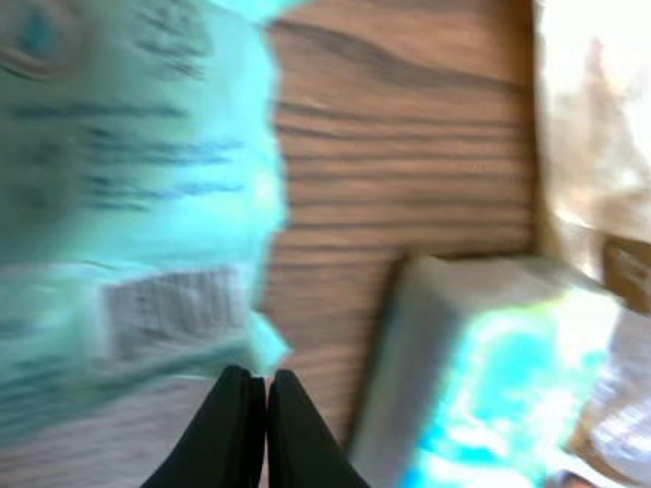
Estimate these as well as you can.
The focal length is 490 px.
When pixel columns are numbered from the right, which object has the smaller column index, the green wipes packet located at [35, 195] or the barcode?
Answer: the barcode
Interpolating halfway from the green wipes packet located at [35, 195] toward the barcode, is the new point to the left or right of where you started?
Answer: right
